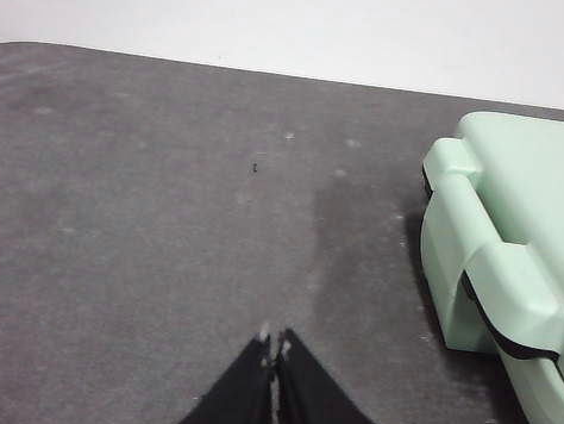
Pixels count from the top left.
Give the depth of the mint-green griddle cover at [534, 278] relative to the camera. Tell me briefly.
The camera sees the mint-green griddle cover at [534, 278] at a depth of 232 mm.
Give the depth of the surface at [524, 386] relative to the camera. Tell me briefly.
The camera sees the surface at [524, 386] at a depth of 239 mm.
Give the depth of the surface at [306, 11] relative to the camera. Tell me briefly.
The camera sees the surface at [306, 11] at a depth of 666 mm.
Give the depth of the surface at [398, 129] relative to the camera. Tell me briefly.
The camera sees the surface at [398, 129] at a depth of 585 mm.
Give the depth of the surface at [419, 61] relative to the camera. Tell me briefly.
The camera sees the surface at [419, 61] at a depth of 699 mm.
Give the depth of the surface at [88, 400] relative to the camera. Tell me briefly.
The camera sees the surface at [88, 400] at a depth of 249 mm.
